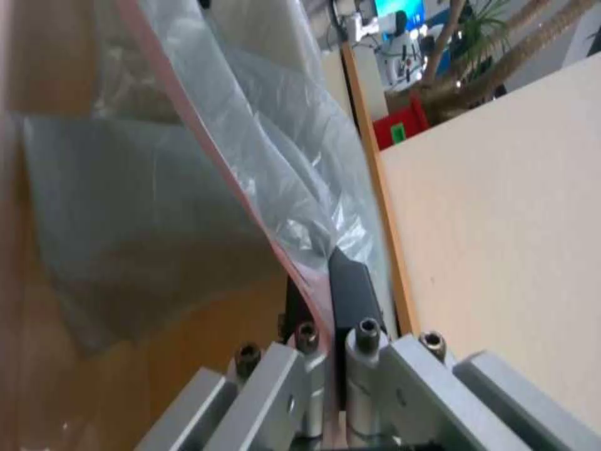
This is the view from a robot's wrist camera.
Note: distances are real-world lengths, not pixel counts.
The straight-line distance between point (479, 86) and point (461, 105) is seven centimetres.
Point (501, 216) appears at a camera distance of sixty-five centimetres.
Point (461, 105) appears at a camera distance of one hundred nine centimetres.
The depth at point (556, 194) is sixty-two centimetres.
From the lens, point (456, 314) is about sixty-five centimetres away.
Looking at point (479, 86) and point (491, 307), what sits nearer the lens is point (491, 307).
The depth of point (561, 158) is sixty-three centimetres.
